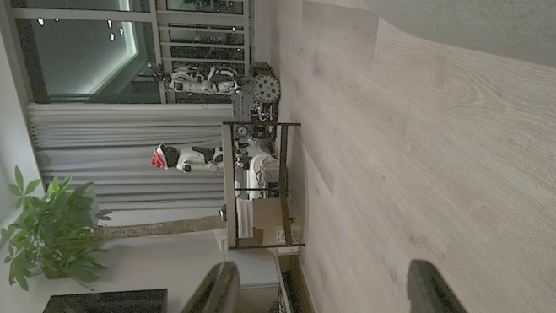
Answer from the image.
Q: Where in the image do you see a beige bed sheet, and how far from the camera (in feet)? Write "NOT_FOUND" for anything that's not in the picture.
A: NOT_FOUND
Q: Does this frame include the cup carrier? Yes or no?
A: No
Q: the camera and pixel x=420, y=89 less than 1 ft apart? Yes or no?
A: No
